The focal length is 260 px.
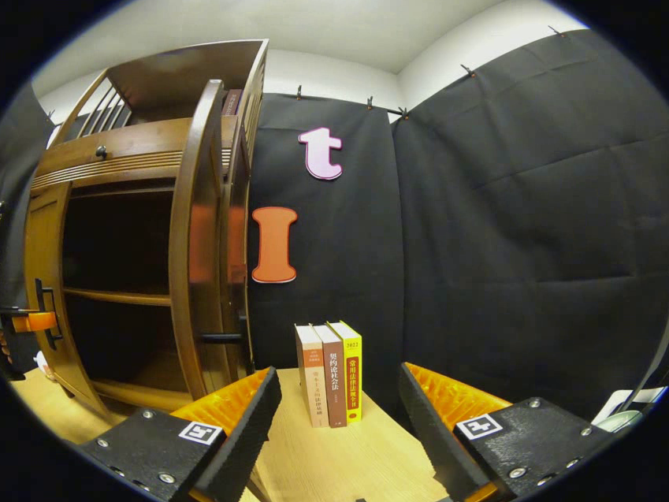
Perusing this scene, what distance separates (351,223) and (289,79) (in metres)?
1.68

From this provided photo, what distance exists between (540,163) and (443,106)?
2.055 ft

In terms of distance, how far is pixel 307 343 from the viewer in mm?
487

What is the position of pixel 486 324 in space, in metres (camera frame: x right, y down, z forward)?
(0.529, 0.290, 0.730)

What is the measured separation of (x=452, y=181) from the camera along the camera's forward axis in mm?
924

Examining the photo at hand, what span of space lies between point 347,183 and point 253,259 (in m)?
0.55

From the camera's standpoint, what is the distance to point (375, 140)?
1163mm

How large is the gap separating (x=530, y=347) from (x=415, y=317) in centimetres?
56.0

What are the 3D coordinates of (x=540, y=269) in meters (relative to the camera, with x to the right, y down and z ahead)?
(0.615, 0.064, 0.565)

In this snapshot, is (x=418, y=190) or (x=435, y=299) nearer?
(x=435, y=299)

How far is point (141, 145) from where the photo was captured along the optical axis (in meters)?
0.35

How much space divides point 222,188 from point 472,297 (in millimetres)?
869

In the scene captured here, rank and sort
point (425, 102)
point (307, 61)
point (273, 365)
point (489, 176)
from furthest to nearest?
point (307, 61) → point (425, 102) → point (273, 365) → point (489, 176)

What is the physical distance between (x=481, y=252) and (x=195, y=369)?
90.5 cm

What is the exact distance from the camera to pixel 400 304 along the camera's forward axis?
1.09 metres

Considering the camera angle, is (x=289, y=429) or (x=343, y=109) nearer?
(x=289, y=429)

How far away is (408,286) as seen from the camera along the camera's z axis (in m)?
1.11

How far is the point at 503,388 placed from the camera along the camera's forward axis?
1.930ft

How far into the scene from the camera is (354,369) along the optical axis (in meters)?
0.51

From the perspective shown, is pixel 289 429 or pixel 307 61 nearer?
pixel 289 429

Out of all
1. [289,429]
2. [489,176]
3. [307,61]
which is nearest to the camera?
[289,429]

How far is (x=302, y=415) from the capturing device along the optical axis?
1.819ft

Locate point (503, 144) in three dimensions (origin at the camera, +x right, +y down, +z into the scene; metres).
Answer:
(0.597, -0.426, 0.668)
